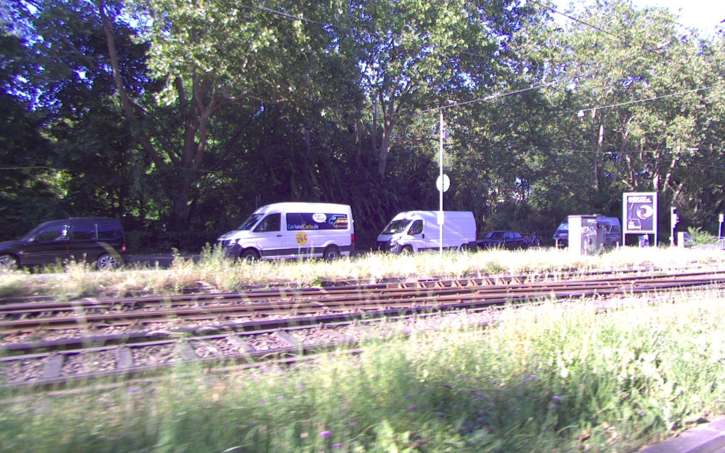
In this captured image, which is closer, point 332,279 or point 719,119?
point 332,279

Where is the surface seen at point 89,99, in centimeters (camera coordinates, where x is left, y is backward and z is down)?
(1190, -1979, -534)

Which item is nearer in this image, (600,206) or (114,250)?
(114,250)

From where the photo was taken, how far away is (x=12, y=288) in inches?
333

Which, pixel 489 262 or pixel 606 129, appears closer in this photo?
pixel 489 262

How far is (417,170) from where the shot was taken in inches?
1245

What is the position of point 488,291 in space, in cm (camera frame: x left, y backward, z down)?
(-295, -1046, 145)

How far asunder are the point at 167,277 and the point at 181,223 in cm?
1440

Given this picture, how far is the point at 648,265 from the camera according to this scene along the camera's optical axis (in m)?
17.5

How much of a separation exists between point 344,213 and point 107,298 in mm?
12817

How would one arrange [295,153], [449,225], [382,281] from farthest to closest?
[295,153], [449,225], [382,281]

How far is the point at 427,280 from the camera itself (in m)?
11.9

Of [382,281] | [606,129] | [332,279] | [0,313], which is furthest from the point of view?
[606,129]

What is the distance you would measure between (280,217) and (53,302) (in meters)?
10.5

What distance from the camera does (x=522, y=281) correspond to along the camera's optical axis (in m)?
11.9

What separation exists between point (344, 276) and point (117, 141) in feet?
52.3

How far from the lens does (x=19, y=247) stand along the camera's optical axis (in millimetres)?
14190

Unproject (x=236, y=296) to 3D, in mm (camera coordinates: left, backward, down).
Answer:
(2513, -9041, 1334)

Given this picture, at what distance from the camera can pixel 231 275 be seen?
10.4m

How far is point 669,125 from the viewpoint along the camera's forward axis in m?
35.6

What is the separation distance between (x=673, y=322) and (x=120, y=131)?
22943 mm

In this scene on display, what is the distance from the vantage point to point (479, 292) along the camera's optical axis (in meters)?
10.4

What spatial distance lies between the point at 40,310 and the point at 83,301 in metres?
0.60
